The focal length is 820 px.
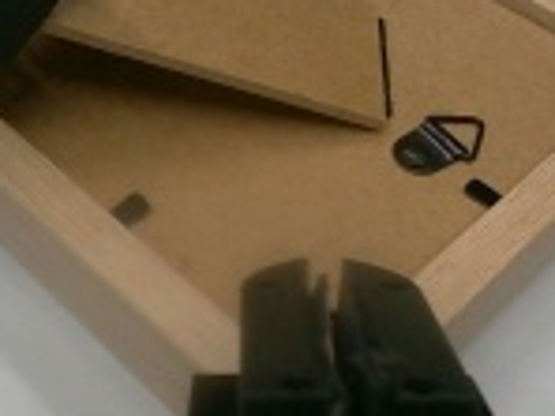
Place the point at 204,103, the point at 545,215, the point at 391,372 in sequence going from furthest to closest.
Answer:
1. the point at 204,103
2. the point at 545,215
3. the point at 391,372

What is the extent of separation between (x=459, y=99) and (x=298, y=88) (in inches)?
1.44

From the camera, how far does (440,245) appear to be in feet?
0.41

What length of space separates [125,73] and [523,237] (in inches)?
3.13

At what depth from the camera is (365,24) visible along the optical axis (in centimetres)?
16.9

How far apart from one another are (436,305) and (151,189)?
0.05 m

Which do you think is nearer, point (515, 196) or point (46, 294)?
point (515, 196)

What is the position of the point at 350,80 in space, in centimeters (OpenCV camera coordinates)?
(1.3, -2.3, 15.2)

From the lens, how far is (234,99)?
6.03 inches

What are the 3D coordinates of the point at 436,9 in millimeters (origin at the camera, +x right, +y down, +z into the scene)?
(33, -41, 179)

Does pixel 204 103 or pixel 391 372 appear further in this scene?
pixel 204 103

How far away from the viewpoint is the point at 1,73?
0.15 metres

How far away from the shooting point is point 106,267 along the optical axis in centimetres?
11.0

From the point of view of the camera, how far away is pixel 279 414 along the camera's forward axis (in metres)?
0.07

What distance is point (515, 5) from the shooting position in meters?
0.18

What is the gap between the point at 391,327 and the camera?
0.08 m
